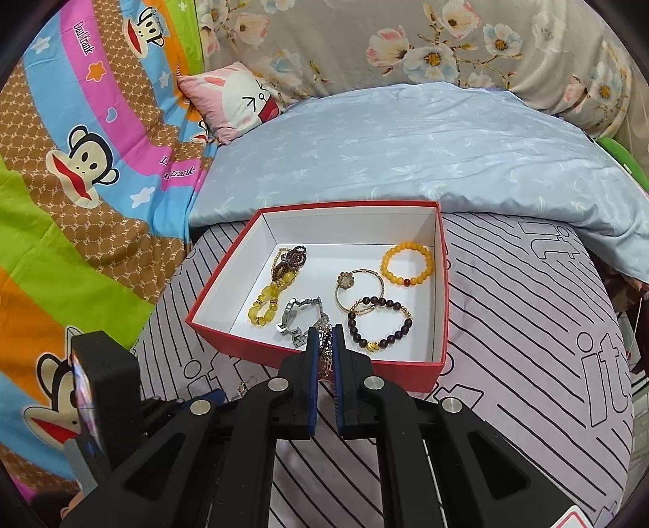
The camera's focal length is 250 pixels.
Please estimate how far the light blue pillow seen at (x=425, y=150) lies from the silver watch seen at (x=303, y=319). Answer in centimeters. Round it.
Roughly 37 cm.

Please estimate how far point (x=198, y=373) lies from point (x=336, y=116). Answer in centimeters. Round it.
Roughly 76 cm.

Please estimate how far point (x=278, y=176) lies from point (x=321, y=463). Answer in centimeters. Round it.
Roughly 44 cm.

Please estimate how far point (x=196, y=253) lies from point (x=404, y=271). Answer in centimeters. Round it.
Roughly 35 cm.

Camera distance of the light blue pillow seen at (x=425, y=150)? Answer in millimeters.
Roughly 400 mm.

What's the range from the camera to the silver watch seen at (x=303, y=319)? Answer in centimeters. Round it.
Roughly 26 cm.

